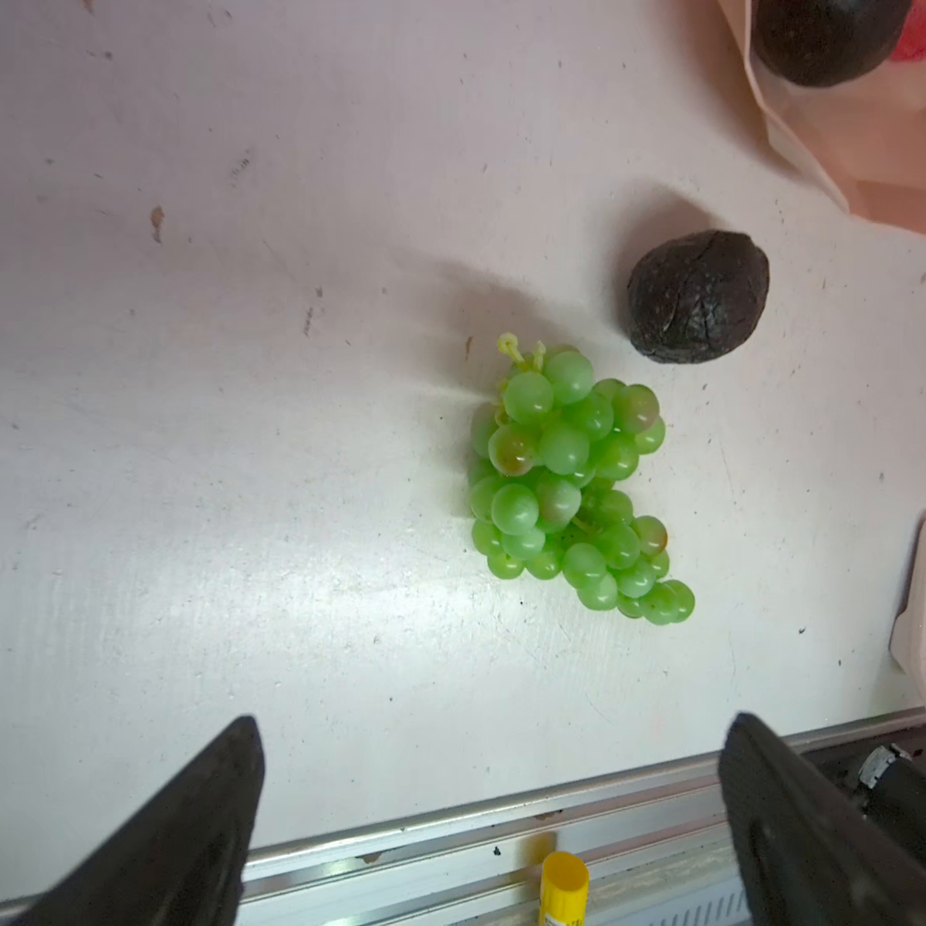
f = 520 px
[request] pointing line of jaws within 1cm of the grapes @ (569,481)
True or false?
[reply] false
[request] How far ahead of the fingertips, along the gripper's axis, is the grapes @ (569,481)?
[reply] I'd say 4.5in.
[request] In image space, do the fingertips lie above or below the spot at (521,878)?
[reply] The fingertips appear above the spot at (521,878) in the photo.
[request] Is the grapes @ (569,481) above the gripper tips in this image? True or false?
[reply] True.
